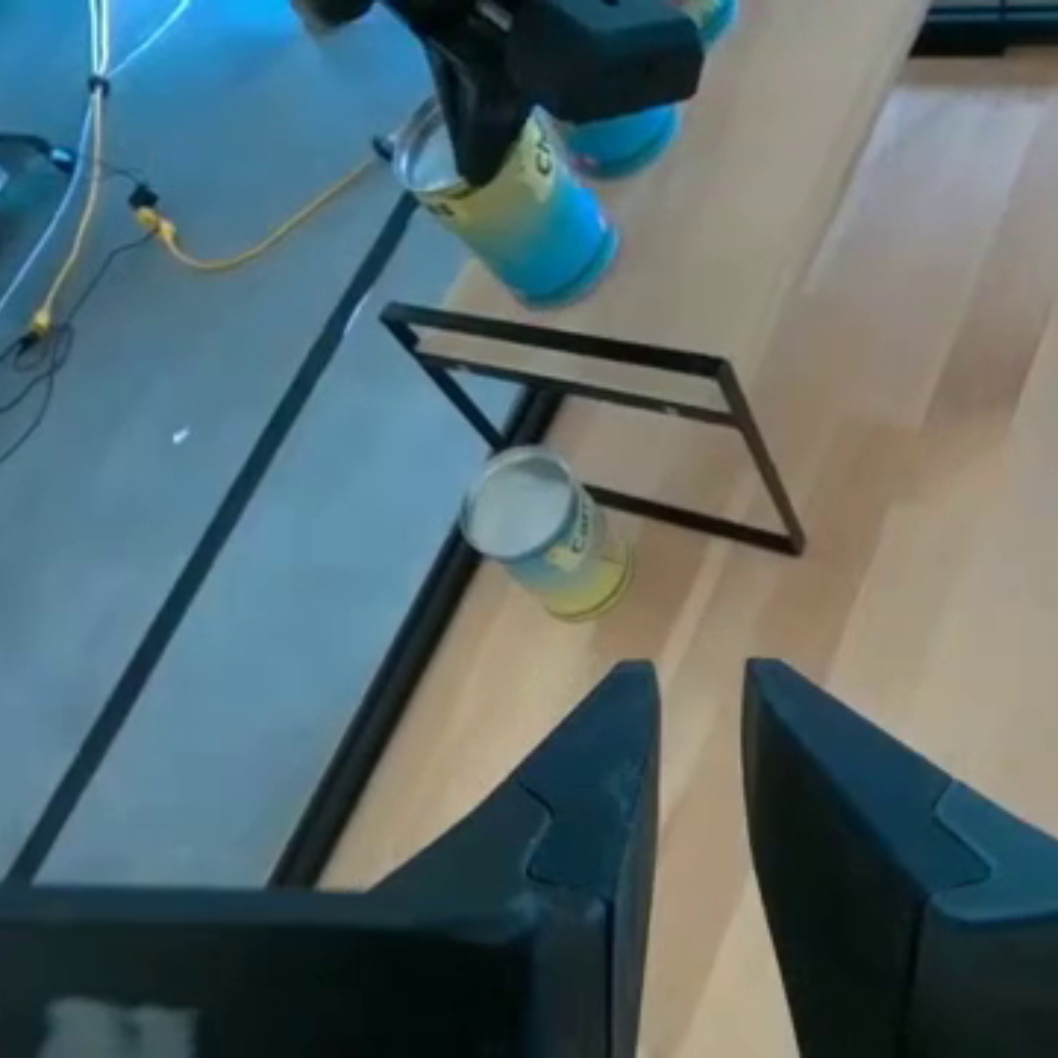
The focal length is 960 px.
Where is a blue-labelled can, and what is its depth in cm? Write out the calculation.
Pixel: (533, 224)
Edge pixels: (464, 239), (553, 150)
Size in the image = √((553 − 464)² + (239 − 150)²) = 126 px
Real size ≈ 5.9 cm
Depth = focal length × real size / size in the image = 960 × 5.9 / 126 = 45.0 cm
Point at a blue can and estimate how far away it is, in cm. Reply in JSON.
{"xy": [612, 145], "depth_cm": 51.4}
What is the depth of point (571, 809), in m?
0.069
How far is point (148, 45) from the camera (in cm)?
304.4
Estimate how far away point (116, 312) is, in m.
2.432
